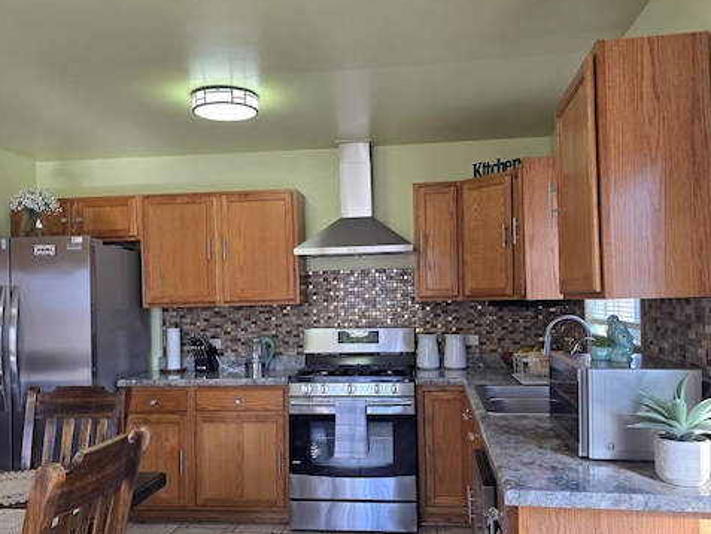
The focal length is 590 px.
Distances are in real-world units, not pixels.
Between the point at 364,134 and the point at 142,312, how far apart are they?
2.01 metres

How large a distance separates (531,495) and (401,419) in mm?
2086

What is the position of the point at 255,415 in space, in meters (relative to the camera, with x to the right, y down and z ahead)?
(-0.63, 0.94, 3.67)

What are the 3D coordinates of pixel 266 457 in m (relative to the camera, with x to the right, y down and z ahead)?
(-0.56, 1.20, 3.65)

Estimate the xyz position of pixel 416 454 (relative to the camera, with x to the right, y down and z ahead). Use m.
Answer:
(0.37, 1.14, 3.53)

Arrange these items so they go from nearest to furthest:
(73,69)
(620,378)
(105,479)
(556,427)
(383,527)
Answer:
(105,479)
(620,378)
(556,427)
(73,69)
(383,527)

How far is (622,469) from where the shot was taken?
165 cm

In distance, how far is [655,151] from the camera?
1.74 meters

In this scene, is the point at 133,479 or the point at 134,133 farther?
the point at 134,133

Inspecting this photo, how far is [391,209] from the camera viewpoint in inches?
168

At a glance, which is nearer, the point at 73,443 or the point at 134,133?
the point at 73,443

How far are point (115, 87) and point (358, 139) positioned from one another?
5.38 ft

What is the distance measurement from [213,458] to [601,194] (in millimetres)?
2902

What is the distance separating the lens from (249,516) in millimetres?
3663

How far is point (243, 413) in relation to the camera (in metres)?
3.67

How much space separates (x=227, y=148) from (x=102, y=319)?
4.92 ft

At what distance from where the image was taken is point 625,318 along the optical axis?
3.00 meters

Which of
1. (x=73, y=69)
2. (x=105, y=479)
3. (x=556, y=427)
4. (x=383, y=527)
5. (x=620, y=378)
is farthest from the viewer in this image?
(x=383, y=527)

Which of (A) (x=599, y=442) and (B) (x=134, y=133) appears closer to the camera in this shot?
(A) (x=599, y=442)

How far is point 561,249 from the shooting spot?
86.9 inches

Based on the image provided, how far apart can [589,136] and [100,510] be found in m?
1.68

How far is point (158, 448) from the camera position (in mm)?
3722

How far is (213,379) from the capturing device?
3.75 meters
